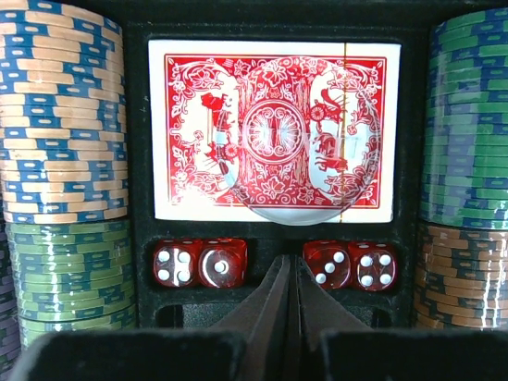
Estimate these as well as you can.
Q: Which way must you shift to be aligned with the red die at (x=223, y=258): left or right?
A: left
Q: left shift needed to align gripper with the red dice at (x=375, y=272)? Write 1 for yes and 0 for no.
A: 0
